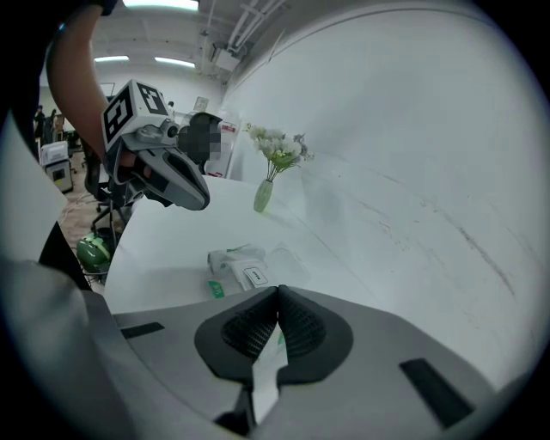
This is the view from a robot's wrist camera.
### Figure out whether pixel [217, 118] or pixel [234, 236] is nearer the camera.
pixel [234, 236]

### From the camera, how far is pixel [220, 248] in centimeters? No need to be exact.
31 centimeters

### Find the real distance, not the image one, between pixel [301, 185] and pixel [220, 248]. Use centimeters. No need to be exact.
50 centimeters

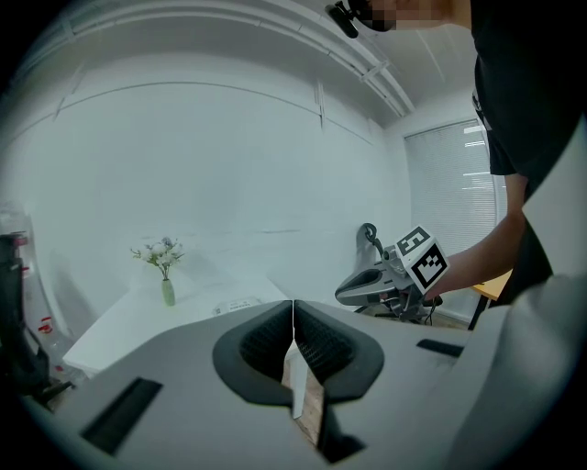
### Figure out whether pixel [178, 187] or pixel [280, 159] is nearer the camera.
pixel [178, 187]

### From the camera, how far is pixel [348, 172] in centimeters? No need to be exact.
141 centimeters

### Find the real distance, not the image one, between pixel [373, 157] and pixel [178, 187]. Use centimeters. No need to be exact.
224 centimeters

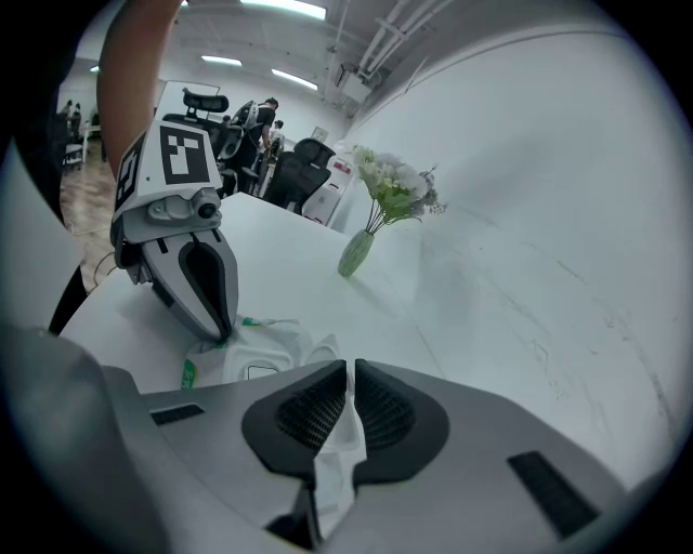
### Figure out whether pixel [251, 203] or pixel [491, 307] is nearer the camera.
pixel [491, 307]

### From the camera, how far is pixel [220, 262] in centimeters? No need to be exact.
15 centimeters

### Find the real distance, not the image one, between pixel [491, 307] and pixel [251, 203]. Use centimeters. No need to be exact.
81 centimeters

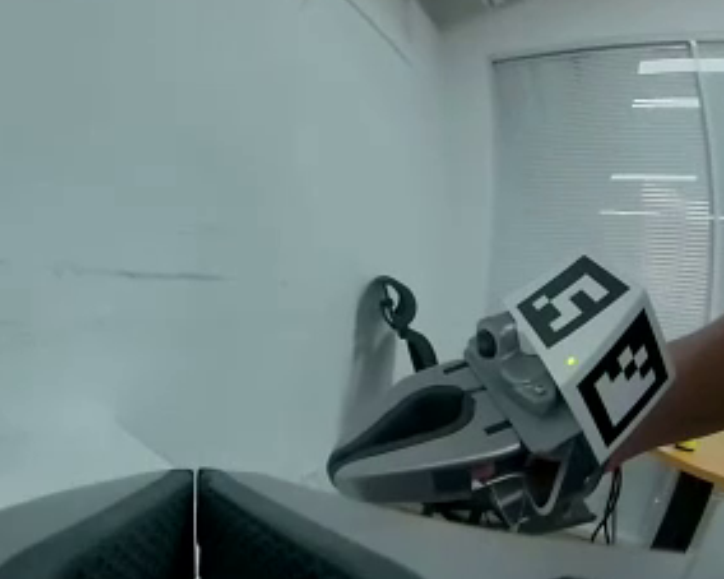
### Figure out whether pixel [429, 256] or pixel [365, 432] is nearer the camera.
pixel [365, 432]

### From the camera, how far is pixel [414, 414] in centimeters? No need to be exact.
26 centimeters

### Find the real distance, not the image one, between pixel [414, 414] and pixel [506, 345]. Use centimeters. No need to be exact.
7 centimeters

